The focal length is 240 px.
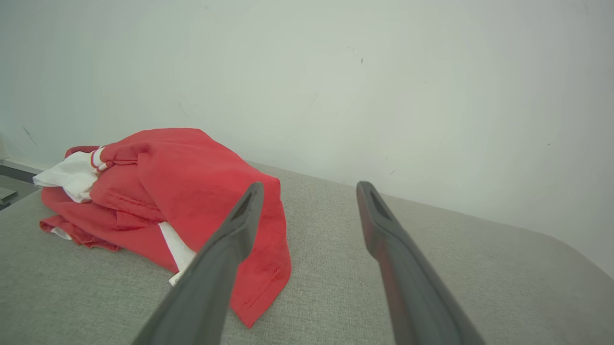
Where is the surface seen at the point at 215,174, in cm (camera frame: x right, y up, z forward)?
(-9.0, -0.8, 22.7)

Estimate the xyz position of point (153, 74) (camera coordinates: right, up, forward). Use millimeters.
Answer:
(-371, 221, 548)

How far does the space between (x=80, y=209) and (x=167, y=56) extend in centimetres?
43.9

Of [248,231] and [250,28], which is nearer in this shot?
[248,231]

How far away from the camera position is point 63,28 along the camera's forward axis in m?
0.51

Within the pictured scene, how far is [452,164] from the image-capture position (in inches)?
24.69

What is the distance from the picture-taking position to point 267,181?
0.23 m

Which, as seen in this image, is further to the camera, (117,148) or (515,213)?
(515,213)

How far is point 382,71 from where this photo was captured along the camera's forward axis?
540 mm

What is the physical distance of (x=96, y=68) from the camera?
0.54m

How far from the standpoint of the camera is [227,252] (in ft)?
0.24

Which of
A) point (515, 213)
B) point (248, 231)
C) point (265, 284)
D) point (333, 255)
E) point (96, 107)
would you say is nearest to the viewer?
point (248, 231)

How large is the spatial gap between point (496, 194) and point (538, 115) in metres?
0.24

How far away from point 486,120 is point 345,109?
36.3cm

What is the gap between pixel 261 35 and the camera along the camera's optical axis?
51.5 centimetres

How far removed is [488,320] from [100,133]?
0.88 m

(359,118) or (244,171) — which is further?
(359,118)

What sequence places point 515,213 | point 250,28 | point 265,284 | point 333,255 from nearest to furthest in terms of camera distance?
point 265,284, point 333,255, point 250,28, point 515,213

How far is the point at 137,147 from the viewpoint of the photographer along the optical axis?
0.786ft

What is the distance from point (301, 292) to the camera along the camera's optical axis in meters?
0.23

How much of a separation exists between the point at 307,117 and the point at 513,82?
50.5cm

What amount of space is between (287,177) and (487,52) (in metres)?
0.54

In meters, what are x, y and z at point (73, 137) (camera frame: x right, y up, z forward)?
(-0.645, 0.079, 0.612)
